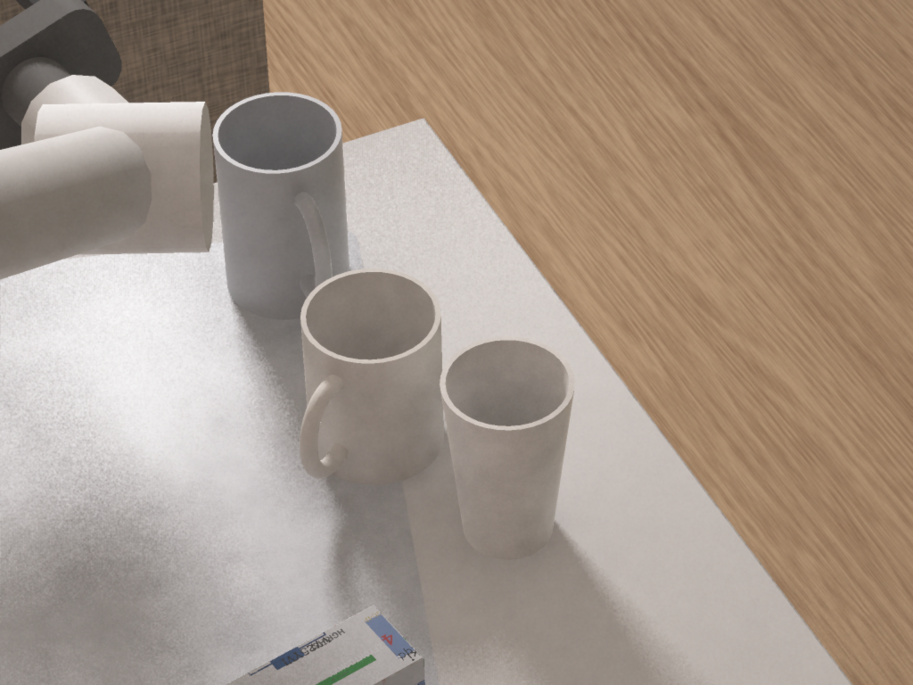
1. How much larger is the depth of the spot at [127, 82] than that of the mug @ [282, 208]?
(A) 0.24 meters (B) 0.34 meters (C) 0.70 meters (D) 0.49 meters
(D)
2. Would you say the spot at [588, 515] or the spot at [589, 326] is farther from the camera?
(A) the spot at [589, 326] (B) the spot at [588, 515]
(A)
3. camera to the spot at [230, 150] distance pls
(A) 1.68 meters (B) 3.43 meters
(A)
4. Are the camera and the spot at [686, 52] separated by more than 1.3 meters?
(A) Yes (B) No
(A)
5. checking depth order, the spot at [12, 171] or the spot at [869, 547] nearer the camera?
(A) the spot at [869, 547] (B) the spot at [12, 171]
(B)
6. Based on this photo, what's the distance between the spot at [869, 547] and the mug @ [282, 208]?
(A) 0.45 meters (B) 0.90 meters
(B)
